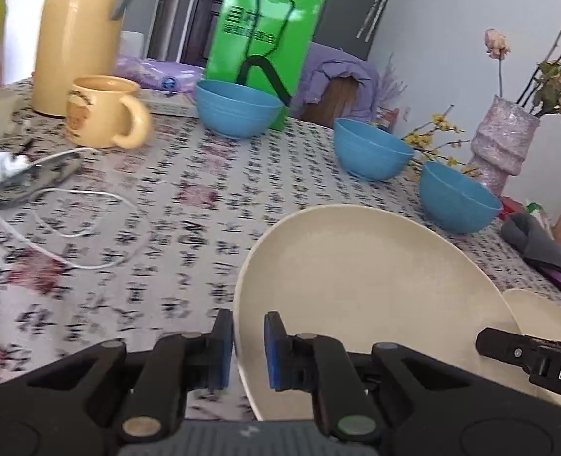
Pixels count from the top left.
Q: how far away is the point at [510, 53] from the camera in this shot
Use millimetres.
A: 1146
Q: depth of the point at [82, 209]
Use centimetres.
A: 29.8
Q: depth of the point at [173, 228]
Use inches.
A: 12.6
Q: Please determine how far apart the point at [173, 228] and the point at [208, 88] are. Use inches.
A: 14.3
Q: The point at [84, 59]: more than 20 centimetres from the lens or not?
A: Yes.
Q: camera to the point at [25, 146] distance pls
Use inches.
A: 13.8
